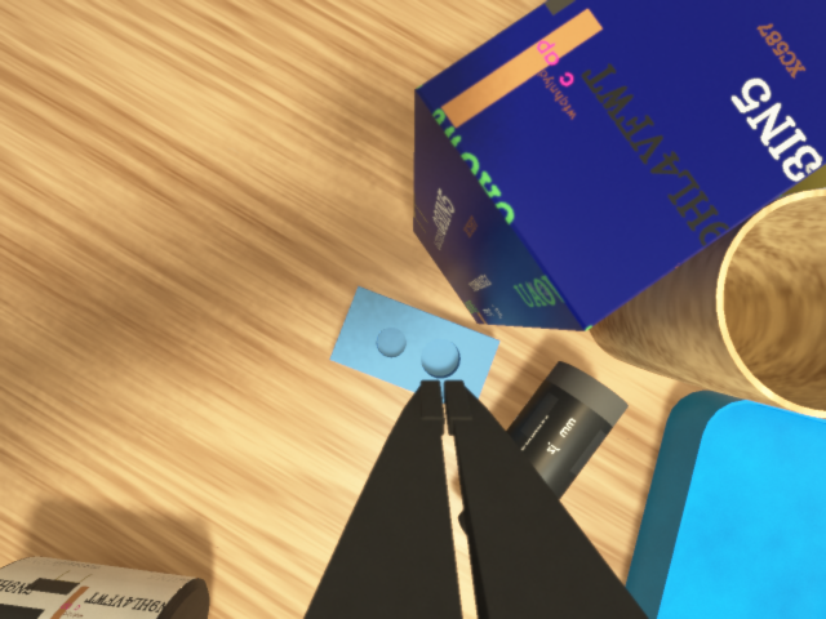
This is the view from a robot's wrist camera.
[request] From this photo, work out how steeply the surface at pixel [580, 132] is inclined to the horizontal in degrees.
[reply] 0°.
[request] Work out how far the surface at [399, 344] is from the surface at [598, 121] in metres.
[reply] 0.157 m.
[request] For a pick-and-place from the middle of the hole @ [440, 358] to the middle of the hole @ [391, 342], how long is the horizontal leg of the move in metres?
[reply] 0.033 m.
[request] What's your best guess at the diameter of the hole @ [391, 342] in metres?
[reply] 0.019 m.
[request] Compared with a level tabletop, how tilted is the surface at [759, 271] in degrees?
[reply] 87°.
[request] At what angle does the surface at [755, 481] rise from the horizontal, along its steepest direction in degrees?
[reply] 0°.
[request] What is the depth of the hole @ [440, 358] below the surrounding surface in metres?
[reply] 0.009 m.
